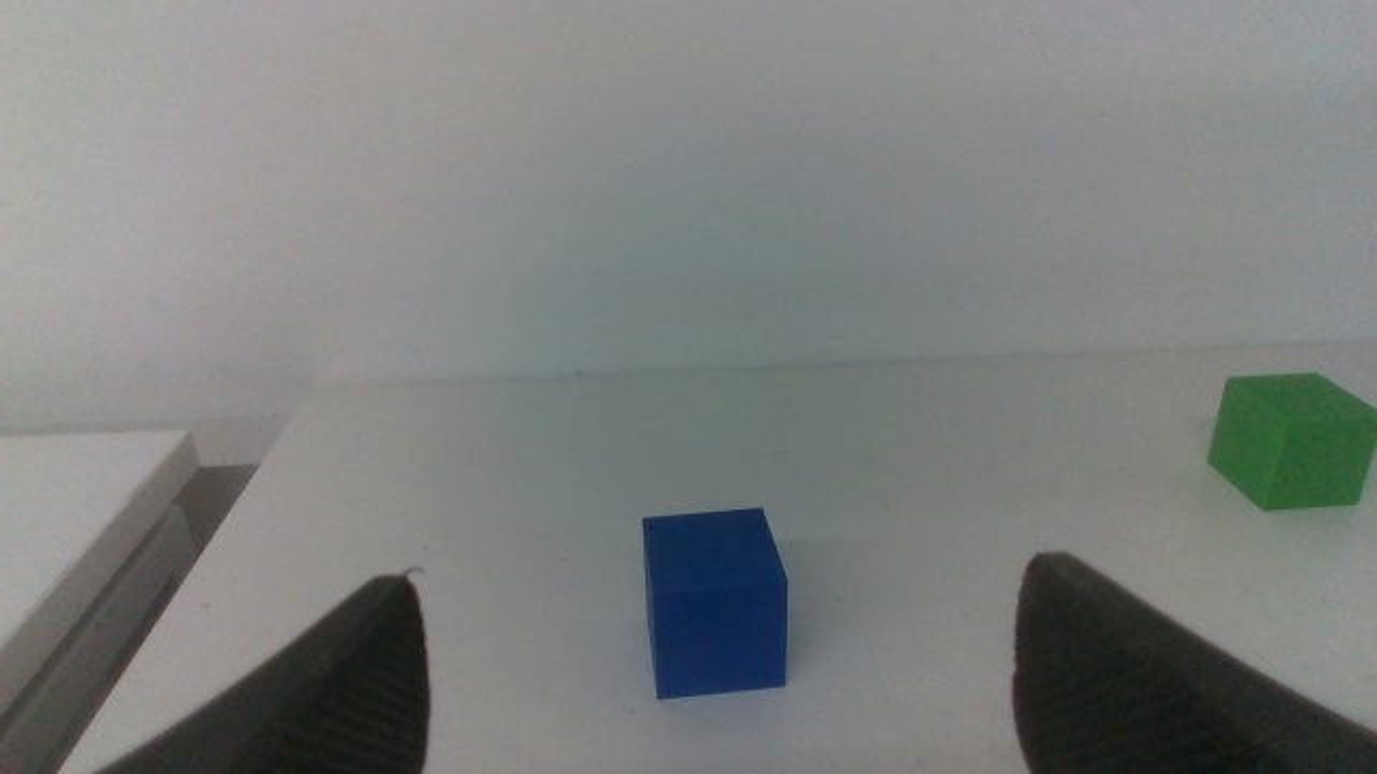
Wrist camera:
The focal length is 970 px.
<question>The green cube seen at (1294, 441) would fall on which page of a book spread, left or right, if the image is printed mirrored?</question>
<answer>left</answer>
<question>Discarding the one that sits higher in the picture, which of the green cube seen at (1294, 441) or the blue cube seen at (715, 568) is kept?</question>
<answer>the blue cube</answer>
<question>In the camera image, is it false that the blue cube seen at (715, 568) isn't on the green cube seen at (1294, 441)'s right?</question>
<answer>no</answer>
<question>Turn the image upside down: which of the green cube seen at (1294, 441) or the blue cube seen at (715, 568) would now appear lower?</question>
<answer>the green cube</answer>
